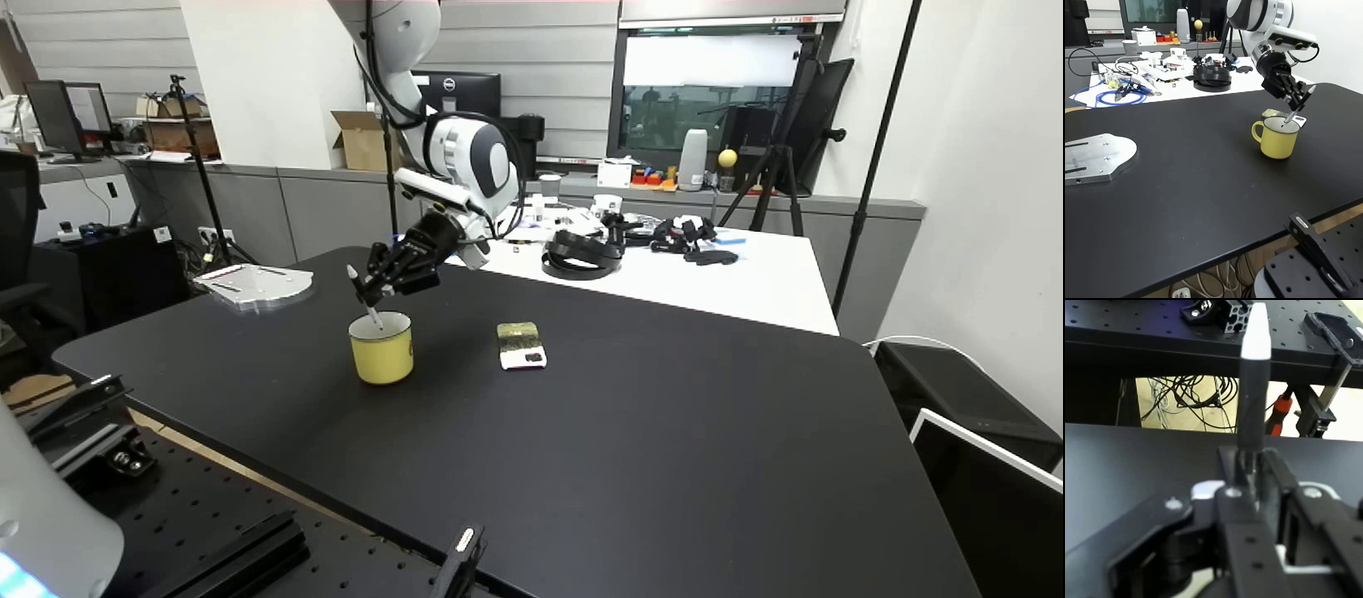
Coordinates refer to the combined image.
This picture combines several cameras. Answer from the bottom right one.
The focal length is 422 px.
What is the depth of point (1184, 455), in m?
0.383
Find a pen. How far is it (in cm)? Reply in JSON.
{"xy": [1253, 392], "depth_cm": 15.8}
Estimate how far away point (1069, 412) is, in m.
0.519
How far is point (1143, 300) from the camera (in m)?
0.450
